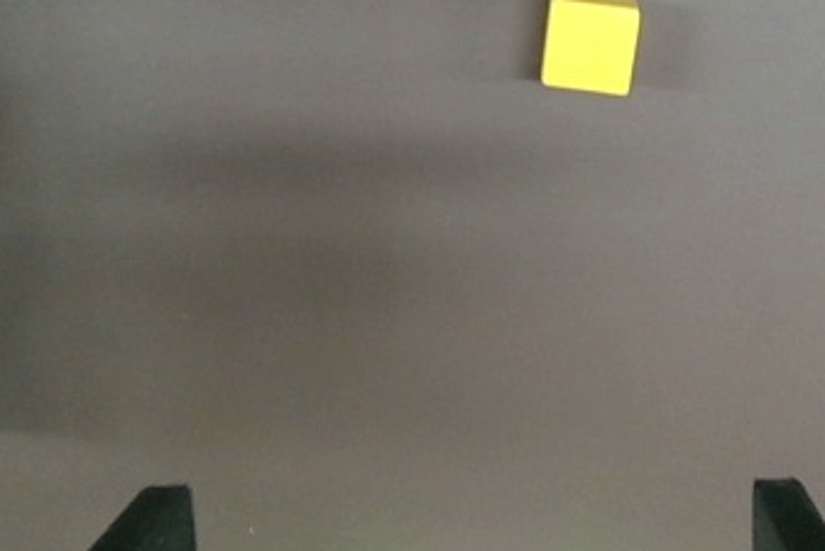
How far must the end effector travel sideways and vertically to aim directly at the yellow block in cm? Roughly is fine.
5 cm to the right, 9 cm up
How much approach distance remains between the fingertips and the yellow block in cm? Roughly is fine.
38 cm
